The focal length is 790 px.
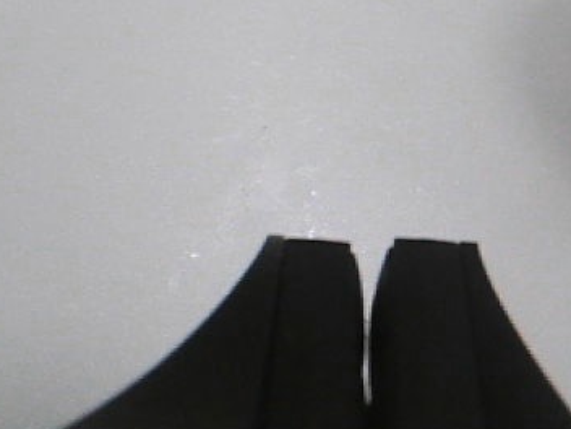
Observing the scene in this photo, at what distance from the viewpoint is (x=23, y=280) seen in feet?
1.277

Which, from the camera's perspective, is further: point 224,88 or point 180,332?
point 224,88

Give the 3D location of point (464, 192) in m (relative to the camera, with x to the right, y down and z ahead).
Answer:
(0.092, -0.011, 0.406)

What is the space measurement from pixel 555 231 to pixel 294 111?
0.513 feet

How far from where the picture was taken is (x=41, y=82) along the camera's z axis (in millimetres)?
468

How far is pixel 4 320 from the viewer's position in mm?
377

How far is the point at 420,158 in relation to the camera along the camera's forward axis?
1.383 ft

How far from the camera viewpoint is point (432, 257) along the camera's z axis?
0.358ft

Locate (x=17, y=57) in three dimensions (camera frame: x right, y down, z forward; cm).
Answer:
(-15.7, -9.3, 48.1)

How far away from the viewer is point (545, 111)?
43.7 cm

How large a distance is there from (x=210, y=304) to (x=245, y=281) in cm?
27.6

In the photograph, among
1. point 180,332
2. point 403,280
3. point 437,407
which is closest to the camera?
point 437,407

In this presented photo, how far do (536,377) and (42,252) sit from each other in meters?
0.341

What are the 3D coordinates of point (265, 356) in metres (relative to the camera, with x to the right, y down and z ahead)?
(-0.002, 0.015, 0.089)

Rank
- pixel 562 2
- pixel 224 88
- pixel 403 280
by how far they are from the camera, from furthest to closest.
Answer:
pixel 562 2 > pixel 224 88 > pixel 403 280

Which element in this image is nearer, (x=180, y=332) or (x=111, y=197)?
(x=180, y=332)

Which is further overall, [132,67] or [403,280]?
[132,67]

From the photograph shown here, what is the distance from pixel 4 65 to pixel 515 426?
0.451 metres

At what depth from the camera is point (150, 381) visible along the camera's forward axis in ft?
0.277

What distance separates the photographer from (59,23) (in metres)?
0.498

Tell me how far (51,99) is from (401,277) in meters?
0.389

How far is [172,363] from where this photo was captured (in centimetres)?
8.7

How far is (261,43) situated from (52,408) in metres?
0.236
